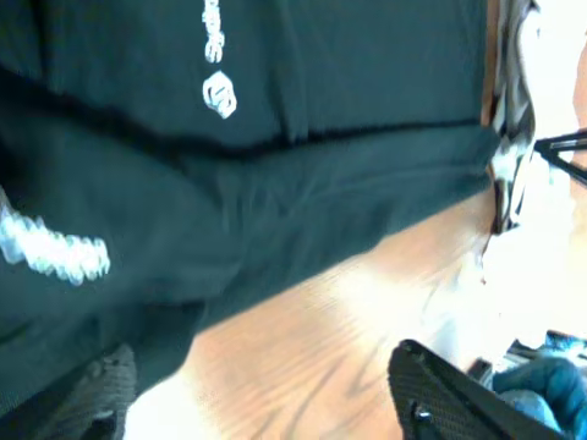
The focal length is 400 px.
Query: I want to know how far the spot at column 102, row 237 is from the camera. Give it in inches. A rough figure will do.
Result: 6 inches
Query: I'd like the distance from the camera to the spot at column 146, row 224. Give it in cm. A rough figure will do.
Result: 16 centimetres
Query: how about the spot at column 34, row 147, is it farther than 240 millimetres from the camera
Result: Nope
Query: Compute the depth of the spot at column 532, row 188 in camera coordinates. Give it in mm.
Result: 616 millimetres
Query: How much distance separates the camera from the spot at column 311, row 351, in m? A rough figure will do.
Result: 0.34 metres
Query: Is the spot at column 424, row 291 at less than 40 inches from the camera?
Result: Yep
